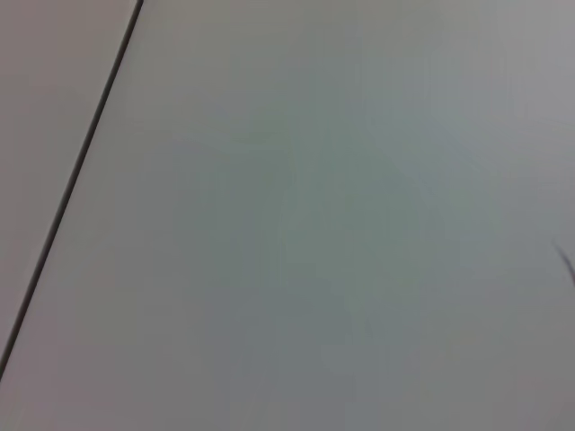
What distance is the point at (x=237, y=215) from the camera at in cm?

36 cm.

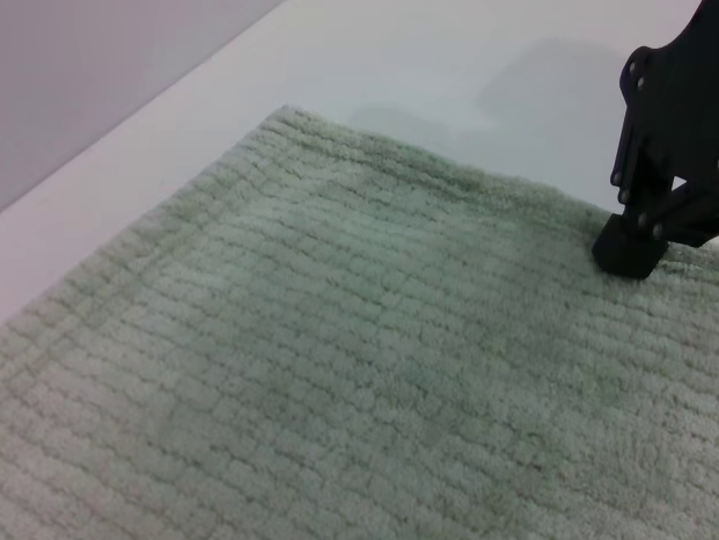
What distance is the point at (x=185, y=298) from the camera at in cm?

26 cm.

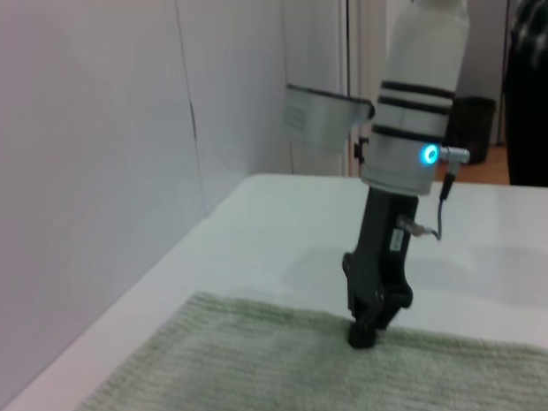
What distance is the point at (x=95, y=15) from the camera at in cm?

49 cm.

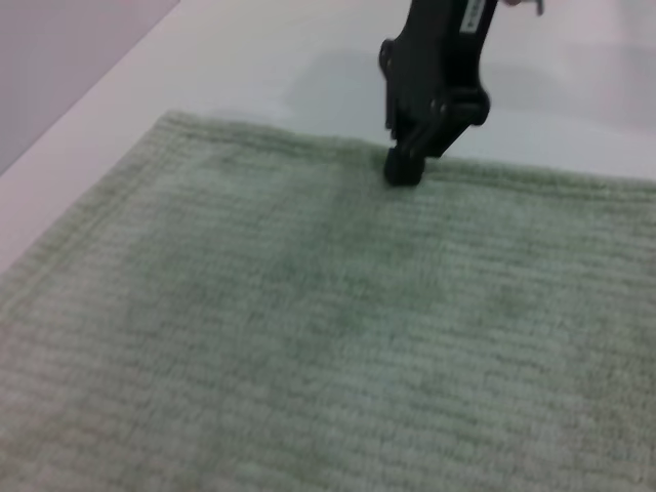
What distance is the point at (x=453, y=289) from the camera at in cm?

29 cm.

